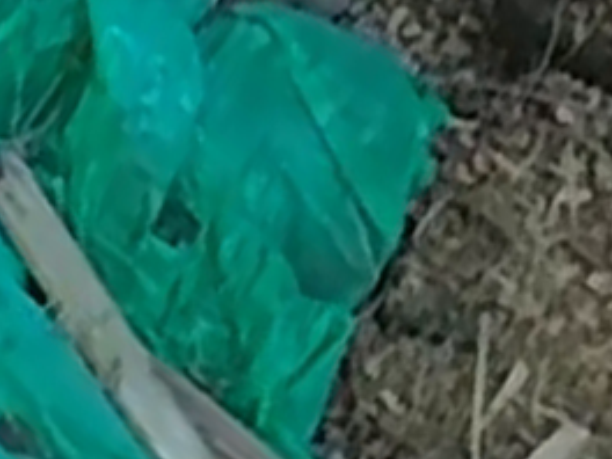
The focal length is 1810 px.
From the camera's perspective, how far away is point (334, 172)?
77.4cm

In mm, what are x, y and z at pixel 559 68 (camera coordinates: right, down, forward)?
(117, -75, 875)

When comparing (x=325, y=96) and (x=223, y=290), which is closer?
(x=223, y=290)

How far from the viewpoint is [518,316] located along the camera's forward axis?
822mm

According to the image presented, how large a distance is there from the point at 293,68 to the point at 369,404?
15.3 cm

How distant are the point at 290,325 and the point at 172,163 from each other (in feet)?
0.256

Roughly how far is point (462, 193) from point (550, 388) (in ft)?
0.386

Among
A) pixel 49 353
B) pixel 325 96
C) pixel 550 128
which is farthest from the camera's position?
pixel 550 128

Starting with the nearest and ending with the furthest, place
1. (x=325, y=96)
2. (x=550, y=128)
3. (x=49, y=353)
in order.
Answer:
(x=49, y=353)
(x=325, y=96)
(x=550, y=128)

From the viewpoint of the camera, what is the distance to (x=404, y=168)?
789 mm

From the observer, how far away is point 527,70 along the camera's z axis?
883 millimetres

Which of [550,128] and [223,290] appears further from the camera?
[550,128]

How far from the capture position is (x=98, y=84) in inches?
27.83

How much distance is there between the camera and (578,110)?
34.04 inches

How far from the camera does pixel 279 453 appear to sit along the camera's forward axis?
694mm

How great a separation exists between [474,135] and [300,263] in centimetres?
16.2

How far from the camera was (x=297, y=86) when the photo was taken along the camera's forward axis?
770 millimetres

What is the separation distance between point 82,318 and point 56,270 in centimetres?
2.3

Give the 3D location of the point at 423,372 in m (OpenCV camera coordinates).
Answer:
(0.051, 0.063, 0.810)

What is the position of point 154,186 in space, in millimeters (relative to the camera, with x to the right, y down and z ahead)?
(-58, -16, 693)

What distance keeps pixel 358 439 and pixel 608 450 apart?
10.5 cm

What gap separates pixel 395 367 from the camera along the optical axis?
816 millimetres
